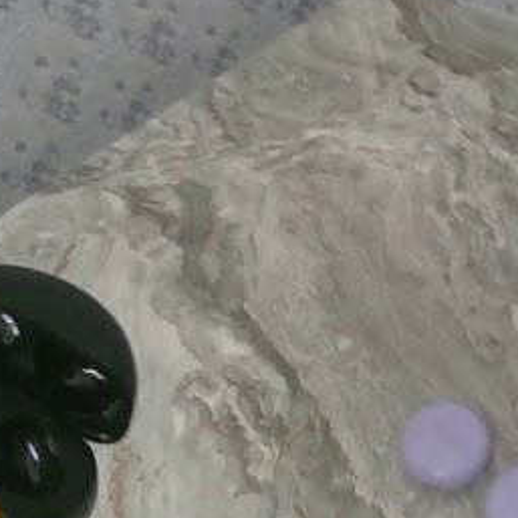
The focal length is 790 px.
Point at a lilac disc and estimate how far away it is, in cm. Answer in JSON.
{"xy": [448, 434], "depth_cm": 42.3}
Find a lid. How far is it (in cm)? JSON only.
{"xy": [23, 323], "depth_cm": 13.9}
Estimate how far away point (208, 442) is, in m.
0.481
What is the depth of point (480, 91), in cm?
66.8
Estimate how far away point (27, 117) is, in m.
0.761
